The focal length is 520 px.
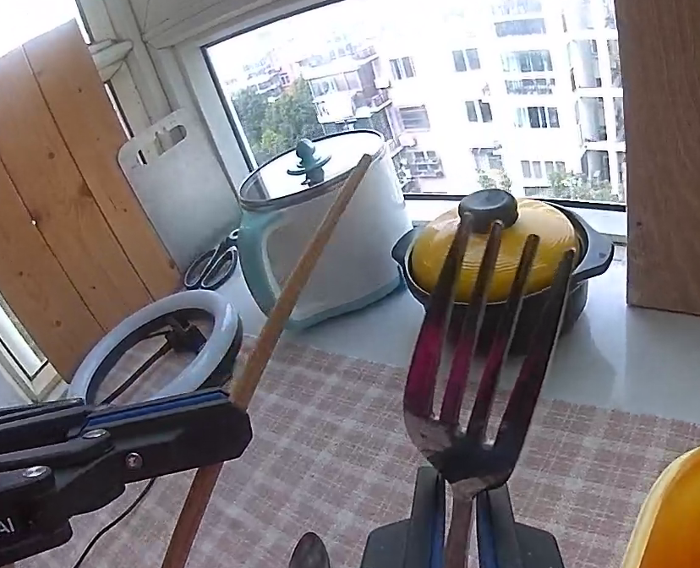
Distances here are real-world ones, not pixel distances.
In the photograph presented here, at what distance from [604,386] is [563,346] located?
6.1cm

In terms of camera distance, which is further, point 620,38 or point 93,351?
point 93,351

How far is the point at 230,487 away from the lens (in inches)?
16.62

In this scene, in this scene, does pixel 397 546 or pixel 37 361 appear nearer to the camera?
pixel 397 546

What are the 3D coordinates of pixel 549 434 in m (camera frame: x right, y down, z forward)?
(0.146, 0.111, 0.353)

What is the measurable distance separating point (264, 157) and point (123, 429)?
0.730 m

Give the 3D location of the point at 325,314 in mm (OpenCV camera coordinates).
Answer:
(-27, 32, 560)

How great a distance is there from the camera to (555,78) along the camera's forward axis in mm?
494

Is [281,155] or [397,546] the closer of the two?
[397,546]

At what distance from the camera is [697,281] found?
378mm

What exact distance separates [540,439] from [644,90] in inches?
11.18

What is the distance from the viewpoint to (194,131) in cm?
76.9

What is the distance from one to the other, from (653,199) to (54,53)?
0.733m

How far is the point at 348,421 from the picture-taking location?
1.440 ft

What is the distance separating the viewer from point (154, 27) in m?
0.667

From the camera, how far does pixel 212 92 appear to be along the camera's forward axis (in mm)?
761

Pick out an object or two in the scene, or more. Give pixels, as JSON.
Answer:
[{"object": "steel fork", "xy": [478, 383]}]

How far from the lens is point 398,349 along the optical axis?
0.495 metres
